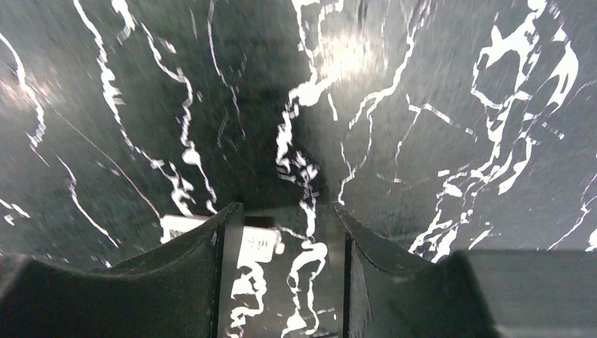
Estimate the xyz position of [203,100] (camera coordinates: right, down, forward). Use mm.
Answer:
(-37, -28, 118)

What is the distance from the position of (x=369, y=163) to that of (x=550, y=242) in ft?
0.554

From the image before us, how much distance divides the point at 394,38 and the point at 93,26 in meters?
0.104

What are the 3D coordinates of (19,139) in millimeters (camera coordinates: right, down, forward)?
(-106, -13, 115)

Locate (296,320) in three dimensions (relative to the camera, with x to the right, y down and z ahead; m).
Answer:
(-0.002, 0.109, 0.223)

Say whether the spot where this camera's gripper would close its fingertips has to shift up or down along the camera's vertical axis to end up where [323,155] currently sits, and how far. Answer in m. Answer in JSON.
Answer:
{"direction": "up", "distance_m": 0.025}

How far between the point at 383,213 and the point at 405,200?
0.014m

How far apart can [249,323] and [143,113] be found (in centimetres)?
16.5

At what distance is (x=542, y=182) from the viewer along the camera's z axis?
17.6cm

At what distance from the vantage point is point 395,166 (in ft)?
0.498

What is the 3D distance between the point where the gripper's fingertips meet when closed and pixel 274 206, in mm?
7

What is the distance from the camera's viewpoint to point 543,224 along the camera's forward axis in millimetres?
201

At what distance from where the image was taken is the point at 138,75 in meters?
0.108

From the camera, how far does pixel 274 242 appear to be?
0.168m

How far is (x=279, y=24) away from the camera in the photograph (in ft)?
0.348

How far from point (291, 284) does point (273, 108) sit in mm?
121

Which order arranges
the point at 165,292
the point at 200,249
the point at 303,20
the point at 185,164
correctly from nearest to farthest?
the point at 165,292
the point at 200,249
the point at 303,20
the point at 185,164

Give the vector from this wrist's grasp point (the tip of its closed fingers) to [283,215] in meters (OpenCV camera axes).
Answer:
(0.000, 0.005, 0.010)

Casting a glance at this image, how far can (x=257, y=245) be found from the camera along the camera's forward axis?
0.548 ft

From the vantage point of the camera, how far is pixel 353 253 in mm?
83

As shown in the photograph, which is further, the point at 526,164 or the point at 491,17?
the point at 526,164

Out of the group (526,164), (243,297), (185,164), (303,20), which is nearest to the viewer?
(303,20)

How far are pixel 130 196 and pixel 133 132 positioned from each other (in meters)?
0.034

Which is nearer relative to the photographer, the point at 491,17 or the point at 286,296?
the point at 491,17

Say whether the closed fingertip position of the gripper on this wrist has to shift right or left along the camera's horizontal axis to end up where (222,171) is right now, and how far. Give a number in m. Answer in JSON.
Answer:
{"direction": "left", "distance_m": 0.027}

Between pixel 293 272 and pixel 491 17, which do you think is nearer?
pixel 491 17

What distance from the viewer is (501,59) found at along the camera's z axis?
0.127 metres
